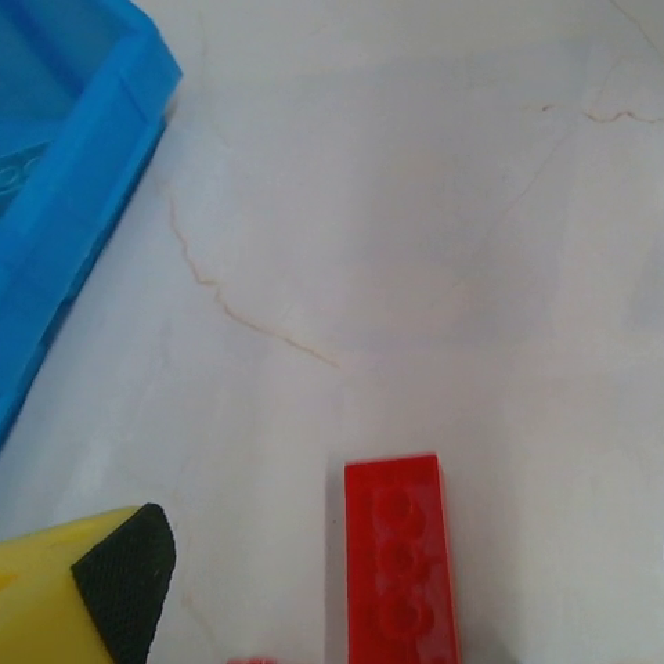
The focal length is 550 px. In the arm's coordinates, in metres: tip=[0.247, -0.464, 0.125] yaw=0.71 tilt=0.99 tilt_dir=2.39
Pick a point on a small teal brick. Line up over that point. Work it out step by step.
Small teal brick: pixel (0, 179)
Where the gripper would land: (469, 590)
Gap right in the image ~ -0.230 m
Gap up in the image ~ 0.197 m
Image right, in the arm's axes = (cos(yaw), sin(yaw)) = (cos(0.71), sin(0.71)) = (0.758, 0.652)
Image up, in the arm's axes = (-sin(yaw), cos(yaw)) = (-0.652, 0.758)
Move = gap right * image right + gap up * image up = -0.230 * (0.758, 0.652) + 0.197 * (-0.652, 0.758) = (-0.303, -0.001) m
New position = tip + move = (0.247, -0.464) + (-0.303, -0.001) = (-0.056, -0.465) m
Distance to move = sqrt((-0.303)**2 + (-0.001)**2) = 0.303 m
Lined up to begin with (within 0.02 m)? 0.303 >= 0.02, so no
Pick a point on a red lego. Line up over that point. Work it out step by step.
Red lego: pixel (400, 601)
Where the gripper would land: (469, 590)
Gap right in the image ~ -0.019 m
Gap up in the image ~ -0.005 m
Image right, in the arm's axes = (cos(yaw), sin(yaw)) = (cos(0.71), sin(0.71)) = (0.758, 0.652)
Image up, in the arm's axes = (-sin(yaw), cos(yaw)) = (-0.652, 0.758)
Move = gap right * image right + gap up * image up = -0.019 * (0.758, 0.652) + (-0.005) * (-0.652, 0.758) = (-0.011, -0.016) m
New position = tip + move = (0.247, -0.464) + (-0.011, -0.016) = (0.236, -0.480) m
Distance to move = sqrt((-0.011)**2 + (-0.016)**2) = 0.019 m
Lined up to begin with (within 0.02 m)? 0.019 < 0.02, so yes
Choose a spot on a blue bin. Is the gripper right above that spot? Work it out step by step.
Blue bin: pixel (71, 79)
Where the gripper would land: (469, 590)
Gap right in the image ~ -0.206 m
Gap up in the image ~ 0.263 m
Image right, in the arm's axes = (cos(yaw), sin(yaw)) = (cos(0.71), sin(0.71)) = (0.758, 0.652)
Image up, in the arm's axes = (-sin(yaw), cos(yaw)) = (-0.652, 0.758)
Move = gap right * image right + gap up * image up = -0.206 * (0.758, 0.652) + 0.263 * (-0.652, 0.758) = (-0.328, 0.065) m
New position = tip + move = (0.247, -0.464) + (-0.328, 0.065) = (-0.081, -0.399) m
Distance to move = sqrt((-0.328)**2 + 0.065**2) = 0.334 m
Lined up (within 0.02 m)? 0.334 >= 0.02, so no
